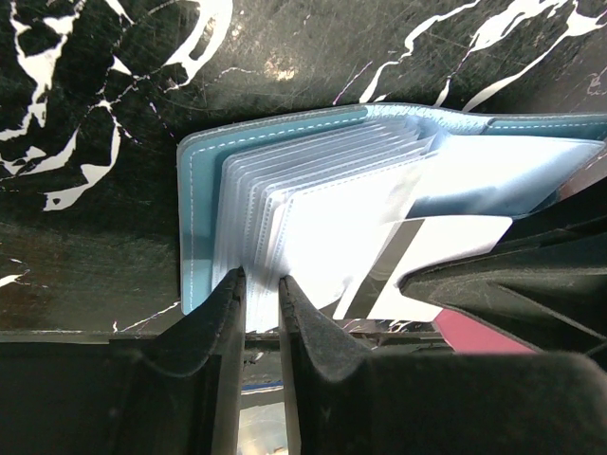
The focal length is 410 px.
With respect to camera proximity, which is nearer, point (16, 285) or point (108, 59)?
point (108, 59)

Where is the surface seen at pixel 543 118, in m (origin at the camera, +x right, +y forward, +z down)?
(0.078, 0.141, -0.036)

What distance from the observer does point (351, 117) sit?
0.404 ft

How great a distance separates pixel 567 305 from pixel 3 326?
0.222 metres

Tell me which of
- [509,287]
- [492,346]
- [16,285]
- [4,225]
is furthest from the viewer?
[492,346]

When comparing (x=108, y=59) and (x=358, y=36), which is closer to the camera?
(x=108, y=59)

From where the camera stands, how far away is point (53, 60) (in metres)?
0.078

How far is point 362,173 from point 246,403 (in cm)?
33.6

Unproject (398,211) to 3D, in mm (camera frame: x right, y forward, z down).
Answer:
(32, 143, -5)

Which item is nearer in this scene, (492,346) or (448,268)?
(448,268)

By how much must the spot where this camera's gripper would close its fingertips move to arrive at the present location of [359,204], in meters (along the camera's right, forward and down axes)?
(0.032, -0.021, -0.026)

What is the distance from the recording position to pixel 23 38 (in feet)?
0.239

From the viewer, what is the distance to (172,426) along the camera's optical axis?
48mm

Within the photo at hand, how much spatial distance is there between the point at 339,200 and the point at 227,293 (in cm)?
4.2

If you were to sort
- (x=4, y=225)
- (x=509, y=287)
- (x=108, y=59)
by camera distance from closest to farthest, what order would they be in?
(x=108, y=59) → (x=4, y=225) → (x=509, y=287)

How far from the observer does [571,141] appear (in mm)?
147

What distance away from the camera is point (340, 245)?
0.144 m

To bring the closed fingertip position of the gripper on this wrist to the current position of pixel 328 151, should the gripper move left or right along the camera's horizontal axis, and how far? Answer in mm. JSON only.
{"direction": "right", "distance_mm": 22}

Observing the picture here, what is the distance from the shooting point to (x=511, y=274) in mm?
172

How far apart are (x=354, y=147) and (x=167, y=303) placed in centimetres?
11.0

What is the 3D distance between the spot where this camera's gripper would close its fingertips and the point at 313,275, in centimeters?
2.0

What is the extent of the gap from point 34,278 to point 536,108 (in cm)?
19.5

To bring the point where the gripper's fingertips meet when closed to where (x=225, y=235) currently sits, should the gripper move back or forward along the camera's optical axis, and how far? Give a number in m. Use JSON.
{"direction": "back", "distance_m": 0.020}

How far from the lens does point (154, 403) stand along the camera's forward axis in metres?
0.040

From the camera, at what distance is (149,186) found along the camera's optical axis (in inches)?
4.59

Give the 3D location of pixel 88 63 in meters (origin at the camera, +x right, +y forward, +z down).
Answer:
(-0.045, 0.082, -0.034)

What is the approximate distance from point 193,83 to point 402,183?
0.069m
